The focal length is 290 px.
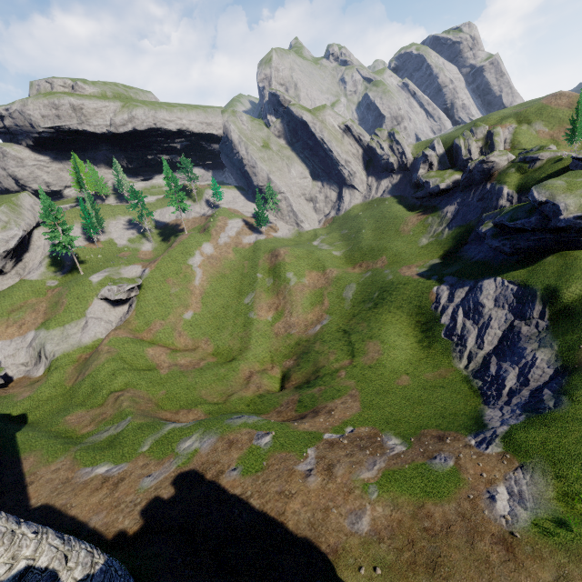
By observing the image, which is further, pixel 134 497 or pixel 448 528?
pixel 134 497

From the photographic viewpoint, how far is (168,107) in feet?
253

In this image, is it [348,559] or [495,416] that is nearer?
[348,559]

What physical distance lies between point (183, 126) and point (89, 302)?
52945 mm

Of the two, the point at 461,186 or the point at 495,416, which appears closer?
the point at 495,416

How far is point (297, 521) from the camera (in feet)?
57.3

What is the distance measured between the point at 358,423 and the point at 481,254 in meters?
29.9

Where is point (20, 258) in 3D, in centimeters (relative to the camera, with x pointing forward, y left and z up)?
(6084, 5657, 675)

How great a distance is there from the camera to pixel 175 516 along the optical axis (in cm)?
1933

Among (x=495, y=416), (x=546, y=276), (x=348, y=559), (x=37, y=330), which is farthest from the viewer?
(x=37, y=330)

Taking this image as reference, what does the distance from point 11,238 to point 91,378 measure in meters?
39.8

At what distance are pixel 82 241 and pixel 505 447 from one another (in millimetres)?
80314

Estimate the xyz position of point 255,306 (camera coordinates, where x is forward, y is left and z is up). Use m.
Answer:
(53.59, 6.45, -2.76)

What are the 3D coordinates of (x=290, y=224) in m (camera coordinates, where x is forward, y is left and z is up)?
(76.88, 0.12, 17.66)

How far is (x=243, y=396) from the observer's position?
37.5m

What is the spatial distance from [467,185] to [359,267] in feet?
82.2

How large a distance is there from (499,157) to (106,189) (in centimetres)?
9066

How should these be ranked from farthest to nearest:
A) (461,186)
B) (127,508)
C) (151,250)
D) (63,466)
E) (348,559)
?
(151,250) → (461,186) → (63,466) → (127,508) → (348,559)

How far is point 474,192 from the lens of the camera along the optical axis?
173ft

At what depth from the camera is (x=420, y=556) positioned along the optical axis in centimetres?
1466

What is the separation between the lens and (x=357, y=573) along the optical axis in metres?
14.5

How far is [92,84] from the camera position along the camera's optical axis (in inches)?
3002

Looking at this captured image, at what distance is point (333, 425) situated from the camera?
2675 centimetres
